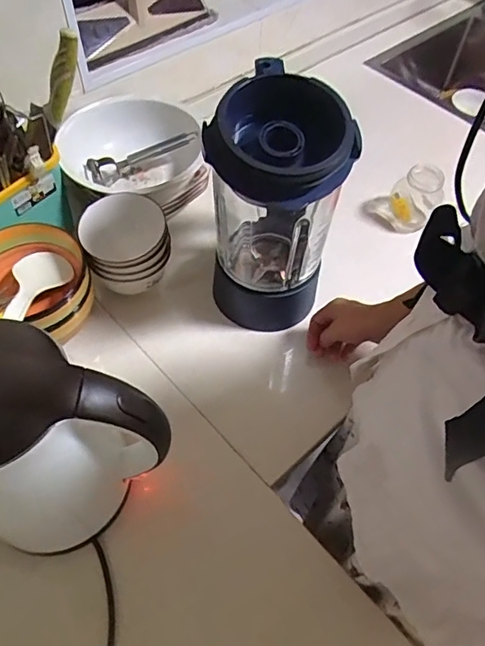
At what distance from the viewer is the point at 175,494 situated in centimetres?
58.2

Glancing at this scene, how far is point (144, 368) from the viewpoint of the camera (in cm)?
67.5

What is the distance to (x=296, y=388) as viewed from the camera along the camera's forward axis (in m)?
0.660

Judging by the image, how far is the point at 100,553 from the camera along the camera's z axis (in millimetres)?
537

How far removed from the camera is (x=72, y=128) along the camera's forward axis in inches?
30.62

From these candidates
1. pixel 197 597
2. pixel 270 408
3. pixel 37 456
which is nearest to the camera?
pixel 37 456

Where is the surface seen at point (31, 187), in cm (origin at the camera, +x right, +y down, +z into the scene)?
(-28.1, -18.0, 67.4)

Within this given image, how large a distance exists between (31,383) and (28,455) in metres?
0.053

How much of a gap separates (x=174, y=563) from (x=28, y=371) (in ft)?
0.963

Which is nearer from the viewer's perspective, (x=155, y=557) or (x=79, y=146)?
(x=155, y=557)

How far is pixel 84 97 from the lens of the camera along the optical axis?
30.66 inches

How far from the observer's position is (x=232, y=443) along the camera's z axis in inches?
24.53

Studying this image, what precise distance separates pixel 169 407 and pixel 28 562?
0.747ft

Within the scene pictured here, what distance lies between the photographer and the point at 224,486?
1.946 feet

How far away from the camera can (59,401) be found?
0.379 metres

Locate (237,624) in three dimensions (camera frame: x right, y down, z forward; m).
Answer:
(-0.005, 0.317, 0.532)

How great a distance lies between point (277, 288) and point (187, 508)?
0.936ft

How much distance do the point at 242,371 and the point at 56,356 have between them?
1.070 ft

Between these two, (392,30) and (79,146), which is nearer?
(79,146)

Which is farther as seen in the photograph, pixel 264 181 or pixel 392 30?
pixel 392 30

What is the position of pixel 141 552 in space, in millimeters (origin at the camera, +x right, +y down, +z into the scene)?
(-109, 249, 548)

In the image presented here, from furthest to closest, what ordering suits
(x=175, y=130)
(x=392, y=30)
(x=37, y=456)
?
(x=392, y=30) > (x=175, y=130) > (x=37, y=456)

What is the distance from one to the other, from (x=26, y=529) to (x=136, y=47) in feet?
2.410
